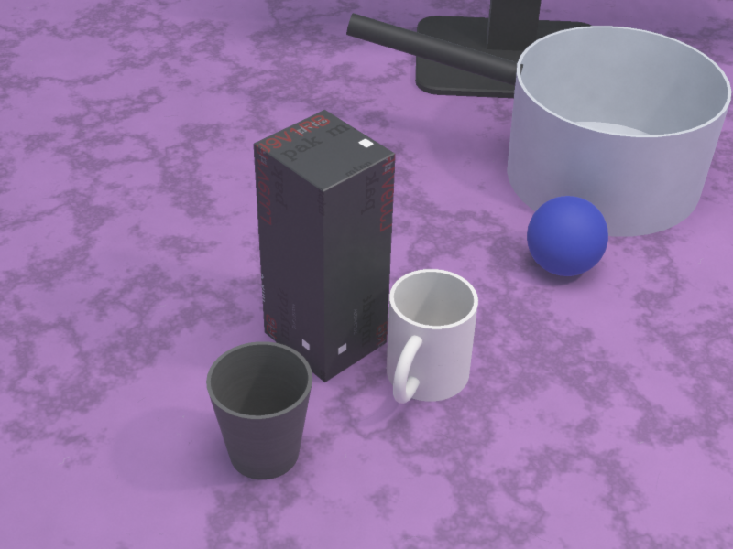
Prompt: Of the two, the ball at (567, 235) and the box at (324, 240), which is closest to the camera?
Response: the box

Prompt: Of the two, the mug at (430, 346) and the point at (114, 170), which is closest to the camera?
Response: the mug at (430, 346)

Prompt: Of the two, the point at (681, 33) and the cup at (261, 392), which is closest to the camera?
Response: the cup at (261, 392)

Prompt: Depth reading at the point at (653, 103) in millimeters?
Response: 1129 mm

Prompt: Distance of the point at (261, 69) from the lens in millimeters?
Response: 1242 mm

